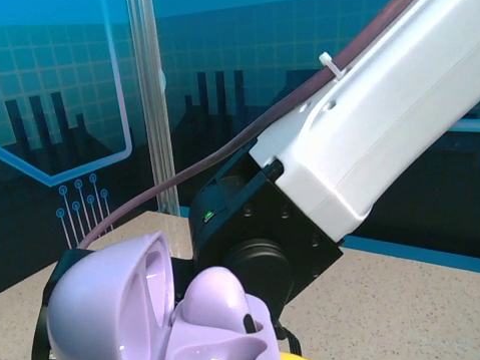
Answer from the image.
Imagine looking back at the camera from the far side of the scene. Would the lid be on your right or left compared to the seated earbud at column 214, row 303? Right
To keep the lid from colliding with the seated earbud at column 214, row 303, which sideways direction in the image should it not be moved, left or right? Right
